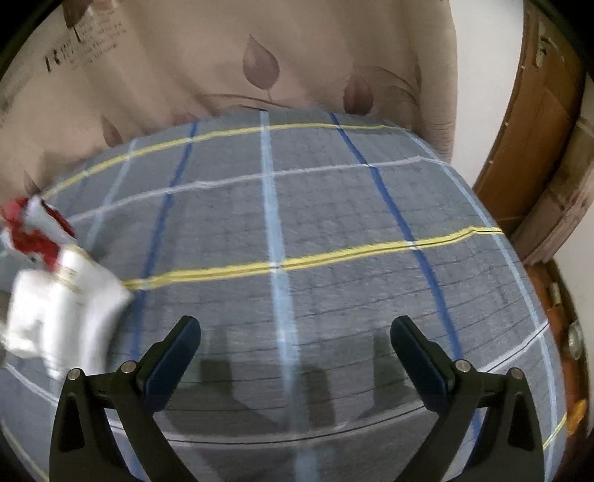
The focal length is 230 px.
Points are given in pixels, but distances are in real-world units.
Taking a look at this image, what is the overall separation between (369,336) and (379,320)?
1.2cm

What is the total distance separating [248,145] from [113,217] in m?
0.180

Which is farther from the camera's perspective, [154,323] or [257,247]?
[257,247]

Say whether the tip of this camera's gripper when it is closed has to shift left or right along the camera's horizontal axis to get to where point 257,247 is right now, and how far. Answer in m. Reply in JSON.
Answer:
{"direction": "left", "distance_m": 0.029}

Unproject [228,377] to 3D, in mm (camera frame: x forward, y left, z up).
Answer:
(107, 37, -69)

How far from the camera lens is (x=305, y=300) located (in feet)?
0.444

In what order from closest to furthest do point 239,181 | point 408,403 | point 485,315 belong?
point 408,403, point 485,315, point 239,181

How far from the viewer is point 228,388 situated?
104 millimetres

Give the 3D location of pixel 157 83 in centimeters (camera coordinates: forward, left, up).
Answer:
(21.7, 20.0, 24.2)

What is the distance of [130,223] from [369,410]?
0.806ft

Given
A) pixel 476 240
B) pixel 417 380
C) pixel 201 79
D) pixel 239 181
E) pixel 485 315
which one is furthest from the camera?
pixel 201 79

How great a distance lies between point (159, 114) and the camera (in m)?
0.258

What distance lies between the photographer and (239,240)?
165mm

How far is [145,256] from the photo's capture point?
15.8 cm

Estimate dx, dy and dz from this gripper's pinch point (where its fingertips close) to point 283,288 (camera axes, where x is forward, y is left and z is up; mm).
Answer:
(12, 9, 13)

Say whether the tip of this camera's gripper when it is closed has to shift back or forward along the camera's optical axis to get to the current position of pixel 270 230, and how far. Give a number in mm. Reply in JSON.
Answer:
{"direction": "forward", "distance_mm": 42}

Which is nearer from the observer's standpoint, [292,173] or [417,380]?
[417,380]

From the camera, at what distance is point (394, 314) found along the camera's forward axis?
0.413 feet

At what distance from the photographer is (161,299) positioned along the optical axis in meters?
0.136

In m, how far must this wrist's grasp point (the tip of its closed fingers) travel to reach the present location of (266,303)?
0.020

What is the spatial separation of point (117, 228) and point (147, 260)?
0.240 ft

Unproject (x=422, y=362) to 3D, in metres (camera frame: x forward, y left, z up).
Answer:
(0.070, -0.048, -0.042)

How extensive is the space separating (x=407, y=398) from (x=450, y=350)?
0.041m

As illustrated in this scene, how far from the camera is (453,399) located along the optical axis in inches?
1.84

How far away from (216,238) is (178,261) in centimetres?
3.4

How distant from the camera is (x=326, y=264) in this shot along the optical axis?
15.0 cm

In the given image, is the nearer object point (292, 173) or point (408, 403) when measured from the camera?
point (408, 403)
